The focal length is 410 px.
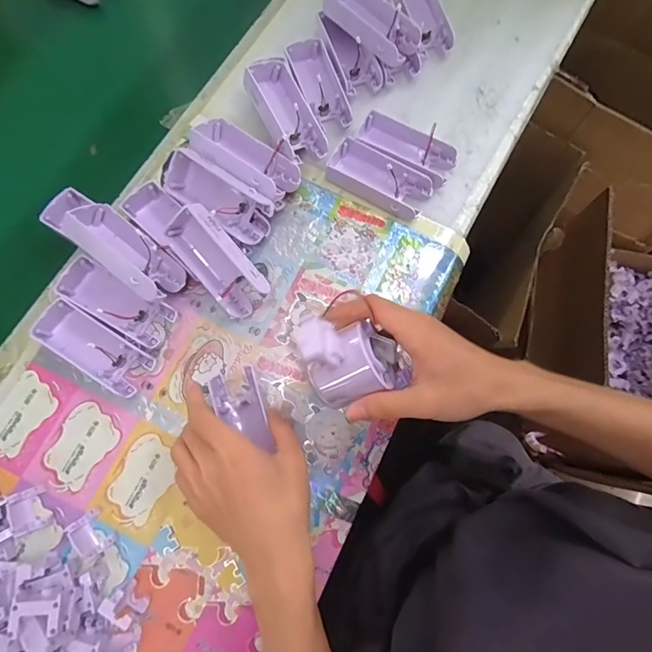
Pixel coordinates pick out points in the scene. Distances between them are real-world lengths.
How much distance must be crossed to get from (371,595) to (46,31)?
2.628 ft

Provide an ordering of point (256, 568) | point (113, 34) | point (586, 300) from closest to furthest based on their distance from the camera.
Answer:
1. point (256, 568)
2. point (113, 34)
3. point (586, 300)

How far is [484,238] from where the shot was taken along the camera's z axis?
0.901 meters

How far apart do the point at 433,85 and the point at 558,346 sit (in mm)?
436

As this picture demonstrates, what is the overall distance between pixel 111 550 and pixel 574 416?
1.300ft

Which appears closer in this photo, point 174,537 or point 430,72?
point 174,537

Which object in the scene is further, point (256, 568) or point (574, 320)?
point (574, 320)

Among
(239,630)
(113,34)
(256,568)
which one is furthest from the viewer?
(113,34)

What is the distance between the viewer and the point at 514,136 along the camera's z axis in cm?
46.6

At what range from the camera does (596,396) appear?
30.4cm

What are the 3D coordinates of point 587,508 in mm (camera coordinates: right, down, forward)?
(210, 146, 326)

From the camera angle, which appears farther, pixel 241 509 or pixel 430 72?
pixel 430 72

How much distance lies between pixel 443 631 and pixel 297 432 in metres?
0.196

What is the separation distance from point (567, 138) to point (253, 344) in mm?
683

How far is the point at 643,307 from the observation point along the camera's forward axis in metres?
0.828

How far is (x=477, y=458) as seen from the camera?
19.55 inches

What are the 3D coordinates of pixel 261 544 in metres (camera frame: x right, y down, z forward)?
(-0.044, 0.150, 0.280)

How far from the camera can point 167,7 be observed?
552mm

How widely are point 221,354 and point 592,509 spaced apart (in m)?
0.344

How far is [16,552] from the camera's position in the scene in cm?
34.6

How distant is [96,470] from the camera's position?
14.47 inches

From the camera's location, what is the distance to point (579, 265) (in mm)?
645

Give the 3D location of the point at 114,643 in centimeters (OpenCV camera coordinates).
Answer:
(-17.1, 25.8, 33.0)
